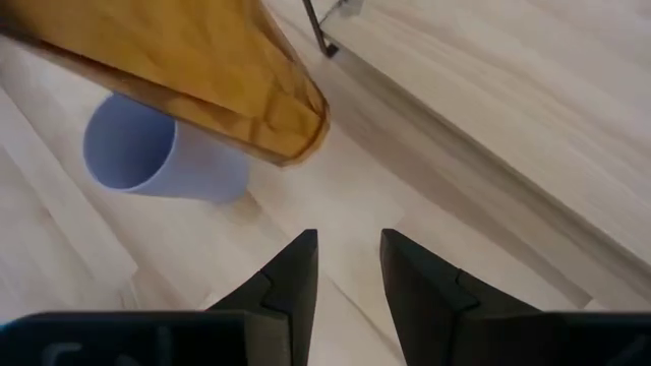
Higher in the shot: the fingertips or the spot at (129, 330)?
The fingertips
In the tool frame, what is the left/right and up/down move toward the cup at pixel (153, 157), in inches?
Left by 6.4 inches; down by 0.9 inches
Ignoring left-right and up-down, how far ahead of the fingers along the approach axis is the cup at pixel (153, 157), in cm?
~19.0 centimetres
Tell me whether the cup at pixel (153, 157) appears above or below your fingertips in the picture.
Above
